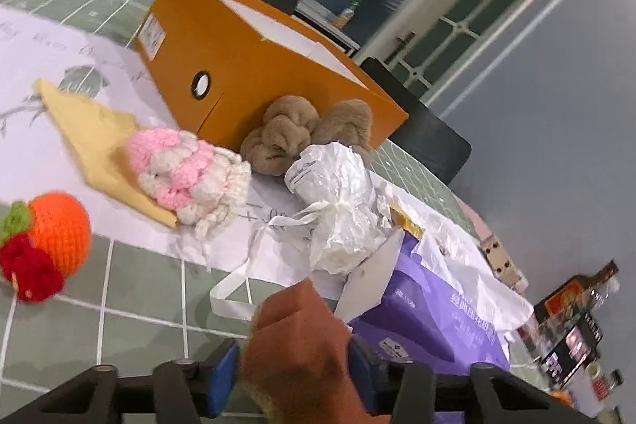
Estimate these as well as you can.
depth reading for the brown plush at (x=272, y=146): 0.307 metres
depth reading for the purple pack at (x=423, y=321): 0.215 metres
depth reading for the orange box at (x=220, y=54): 0.271 metres
depth reading for the yellow cloth at (x=95, y=131): 0.233 metres
distance between the yellow cloth at (x=95, y=131) and the purple pack at (x=423, y=321): 0.261 metres
the brown plush at (x=272, y=146) breadth: 0.040 metres
length estimate for the brown plush at (x=272, y=146): 0.077 metres
